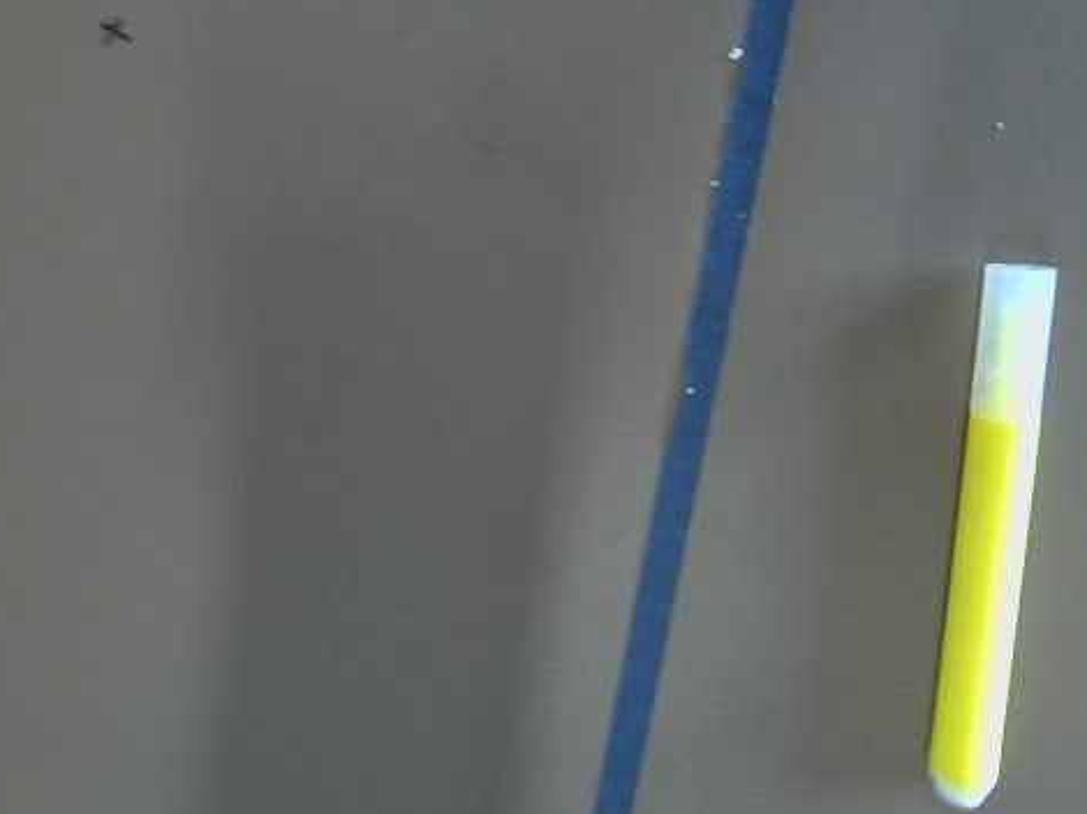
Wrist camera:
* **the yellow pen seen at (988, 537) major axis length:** 13.3 centimetres
